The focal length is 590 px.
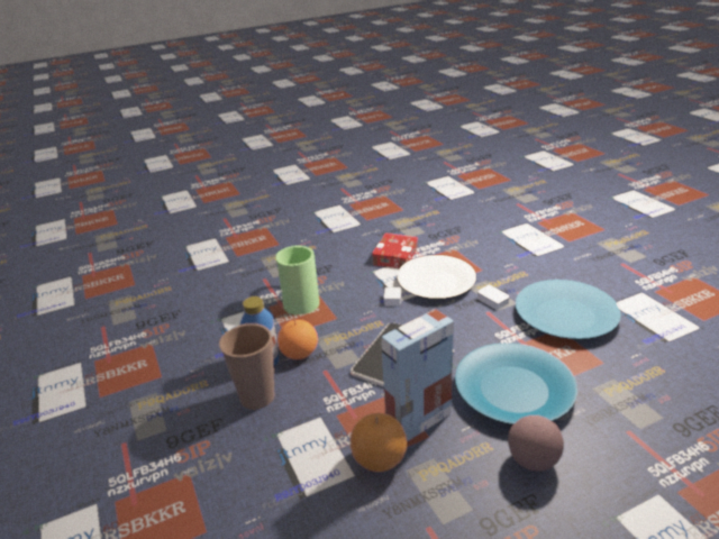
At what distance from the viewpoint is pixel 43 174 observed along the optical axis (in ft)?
5.661

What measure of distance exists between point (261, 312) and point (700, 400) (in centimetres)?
63.6

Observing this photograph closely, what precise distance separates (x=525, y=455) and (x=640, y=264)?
0.580 metres

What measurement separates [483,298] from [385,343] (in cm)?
37.7

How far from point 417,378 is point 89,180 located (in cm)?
130.1

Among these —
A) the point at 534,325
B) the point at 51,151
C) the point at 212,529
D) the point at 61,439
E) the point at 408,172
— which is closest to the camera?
the point at 212,529

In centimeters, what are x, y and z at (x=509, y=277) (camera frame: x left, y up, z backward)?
(-28.1, -1.6, -112.1)

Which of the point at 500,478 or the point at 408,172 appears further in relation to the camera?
the point at 408,172

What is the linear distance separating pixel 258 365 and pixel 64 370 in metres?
0.379

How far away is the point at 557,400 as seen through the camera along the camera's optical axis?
0.835 metres

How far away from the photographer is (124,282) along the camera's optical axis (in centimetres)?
118.7

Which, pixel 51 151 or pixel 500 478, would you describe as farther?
pixel 51 151

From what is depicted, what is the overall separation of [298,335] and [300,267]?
136 mm

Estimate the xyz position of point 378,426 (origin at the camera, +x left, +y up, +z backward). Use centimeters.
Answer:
(-2.3, -19.5, -73.7)

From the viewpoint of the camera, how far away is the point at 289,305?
1055mm

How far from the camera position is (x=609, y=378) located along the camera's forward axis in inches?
34.66

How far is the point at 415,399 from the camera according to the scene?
2.527ft

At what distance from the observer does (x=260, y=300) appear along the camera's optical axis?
2.956 ft

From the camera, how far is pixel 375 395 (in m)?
0.877

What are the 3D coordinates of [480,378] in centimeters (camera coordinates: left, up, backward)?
(-17.9, -16.3, -88.7)

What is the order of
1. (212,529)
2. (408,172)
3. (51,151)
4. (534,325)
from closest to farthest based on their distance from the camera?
1. (212,529)
2. (534,325)
3. (408,172)
4. (51,151)

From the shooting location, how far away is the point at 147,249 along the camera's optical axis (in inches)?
51.07
